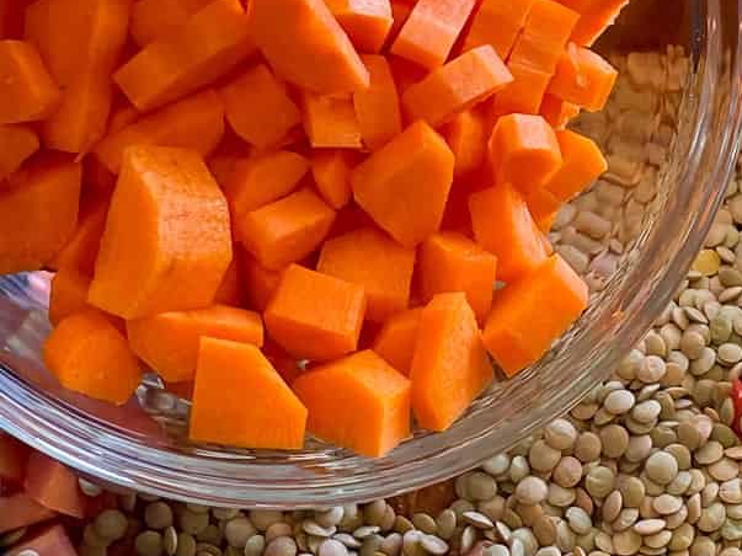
(1) Quick check: width of the orange carrot piece at 161,235? A rough figure will do.
Solution: 2 cm.
(2) Depth reading at the orange carrot piece at 161,235?
1) 9 cm
2) 18 cm
3) 36 cm
4) 4 cm
Solution: 3
